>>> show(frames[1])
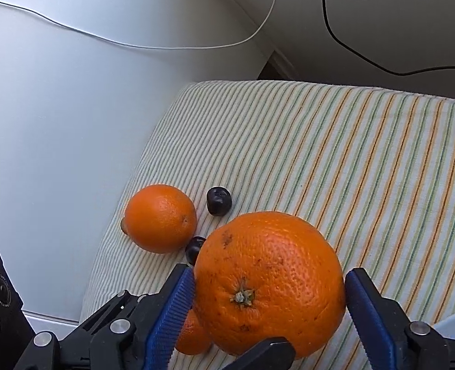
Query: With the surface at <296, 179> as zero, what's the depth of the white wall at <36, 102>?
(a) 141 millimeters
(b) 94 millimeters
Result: (b)
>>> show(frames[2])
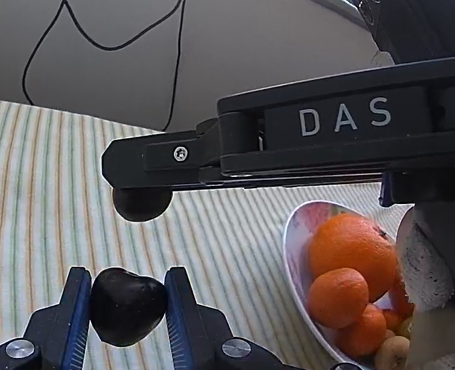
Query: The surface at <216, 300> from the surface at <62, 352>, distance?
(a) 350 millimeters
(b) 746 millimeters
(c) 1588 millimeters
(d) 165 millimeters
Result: (d)
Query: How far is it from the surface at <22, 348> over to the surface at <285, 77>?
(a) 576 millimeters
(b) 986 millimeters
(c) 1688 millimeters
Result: (a)
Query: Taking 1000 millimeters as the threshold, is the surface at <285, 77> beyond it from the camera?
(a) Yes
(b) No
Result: (b)
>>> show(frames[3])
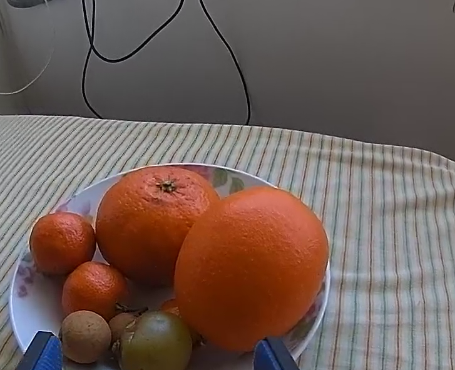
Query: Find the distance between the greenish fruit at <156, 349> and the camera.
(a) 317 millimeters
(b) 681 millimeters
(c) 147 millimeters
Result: (c)
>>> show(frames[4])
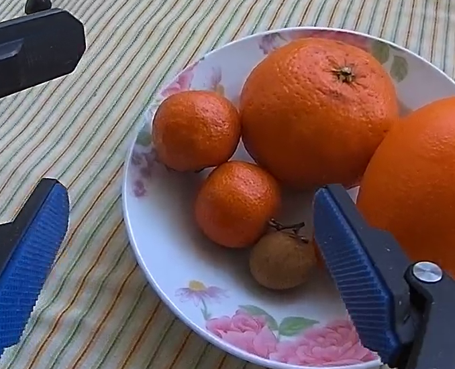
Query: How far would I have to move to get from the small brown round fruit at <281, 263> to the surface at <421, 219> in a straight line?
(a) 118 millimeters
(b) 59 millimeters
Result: (b)
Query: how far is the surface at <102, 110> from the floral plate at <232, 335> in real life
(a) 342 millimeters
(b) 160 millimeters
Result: (b)
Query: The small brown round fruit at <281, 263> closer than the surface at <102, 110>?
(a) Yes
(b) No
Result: (a)
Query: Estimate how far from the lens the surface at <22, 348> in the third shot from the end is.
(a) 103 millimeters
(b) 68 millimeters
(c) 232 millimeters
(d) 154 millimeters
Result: (b)
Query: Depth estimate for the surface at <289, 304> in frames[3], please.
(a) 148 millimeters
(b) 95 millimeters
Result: (a)
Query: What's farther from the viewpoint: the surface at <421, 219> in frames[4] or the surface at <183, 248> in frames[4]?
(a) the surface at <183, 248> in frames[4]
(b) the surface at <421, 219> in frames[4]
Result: (a)
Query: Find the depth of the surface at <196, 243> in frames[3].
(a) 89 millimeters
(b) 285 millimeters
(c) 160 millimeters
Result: (c)
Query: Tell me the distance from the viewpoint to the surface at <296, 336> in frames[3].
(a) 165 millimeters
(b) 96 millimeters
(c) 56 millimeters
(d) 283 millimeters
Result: (a)
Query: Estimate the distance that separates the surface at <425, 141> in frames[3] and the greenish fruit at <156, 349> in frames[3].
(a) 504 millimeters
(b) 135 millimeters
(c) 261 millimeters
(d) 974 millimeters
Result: (a)
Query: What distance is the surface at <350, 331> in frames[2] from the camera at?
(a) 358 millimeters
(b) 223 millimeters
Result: (b)
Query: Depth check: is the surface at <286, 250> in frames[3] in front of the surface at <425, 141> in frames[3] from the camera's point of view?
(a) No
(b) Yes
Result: (b)
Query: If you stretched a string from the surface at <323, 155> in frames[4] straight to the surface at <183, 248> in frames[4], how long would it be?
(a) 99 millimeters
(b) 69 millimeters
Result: (b)
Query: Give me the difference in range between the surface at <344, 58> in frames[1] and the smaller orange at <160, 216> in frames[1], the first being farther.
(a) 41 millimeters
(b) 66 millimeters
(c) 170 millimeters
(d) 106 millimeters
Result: (c)
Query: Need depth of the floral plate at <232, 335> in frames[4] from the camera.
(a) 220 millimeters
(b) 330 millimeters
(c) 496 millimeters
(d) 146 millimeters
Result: (d)
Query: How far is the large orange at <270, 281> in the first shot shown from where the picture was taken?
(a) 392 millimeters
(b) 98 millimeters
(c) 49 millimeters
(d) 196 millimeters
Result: (b)
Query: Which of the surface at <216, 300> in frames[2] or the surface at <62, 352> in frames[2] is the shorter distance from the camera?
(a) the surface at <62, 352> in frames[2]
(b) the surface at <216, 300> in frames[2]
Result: (a)
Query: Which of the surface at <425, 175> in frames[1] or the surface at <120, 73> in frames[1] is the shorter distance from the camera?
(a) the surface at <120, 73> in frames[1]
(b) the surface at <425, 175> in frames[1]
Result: (b)
